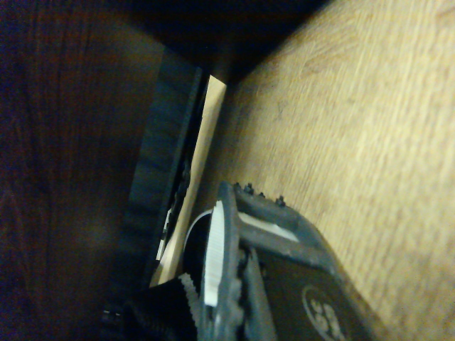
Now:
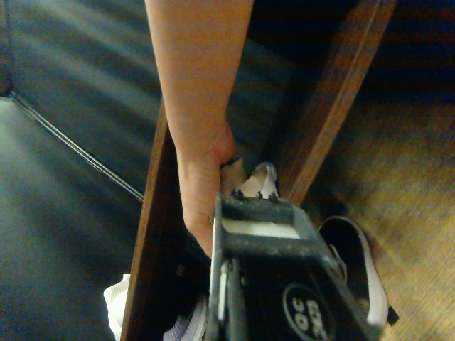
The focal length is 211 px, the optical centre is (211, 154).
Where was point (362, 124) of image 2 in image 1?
[230, 110]
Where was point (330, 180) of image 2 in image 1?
[205, 189]
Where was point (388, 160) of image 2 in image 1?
[247, 146]
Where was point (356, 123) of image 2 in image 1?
[227, 110]
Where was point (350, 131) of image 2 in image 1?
[222, 122]
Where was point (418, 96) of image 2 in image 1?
[273, 49]
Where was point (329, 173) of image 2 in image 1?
[206, 181]
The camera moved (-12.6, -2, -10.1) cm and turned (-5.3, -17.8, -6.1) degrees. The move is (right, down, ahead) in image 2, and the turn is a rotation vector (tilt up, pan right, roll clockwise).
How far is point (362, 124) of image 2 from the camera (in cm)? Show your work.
Same point in image 1: (230, 110)
Lens distortion: small
Corrected for the turn = (230, 110) rotated by (5.3, 17.8, 6.1) degrees = (308, 91)
Disparity in x = 308 - 362 = -54 px
Pixels from centre = 308 - 211 = 97 px
Depth = (focal length * move right - pixels from centre * move ahead) / disparity = (211 * (-12.6) - 97 * (-10.1)) / (-54) = (-2658.6 - (-979.7)) / (-54) = -1678.9 / (-54) = 31.1 cm
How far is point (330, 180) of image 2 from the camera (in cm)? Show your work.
Same point in image 1: (205, 189)
Lens distortion: small
Corrected for the turn = (205, 189) rotated by (5.3, 17.8, 6.1) degrees = (269, 173)
Disparity in x = 269 - 330 = -61 px
Pixels from centre = 269 - 211 = 58 px
Depth = (focal length * move right - pixels from centre * move ahead) / disparity = (211 * (-12.6) - 58 * (-10.1)) / (-61) = (-2658.6 - (-585.8)) / (-61) = -2072.8 / (-61) = 34.0 cm
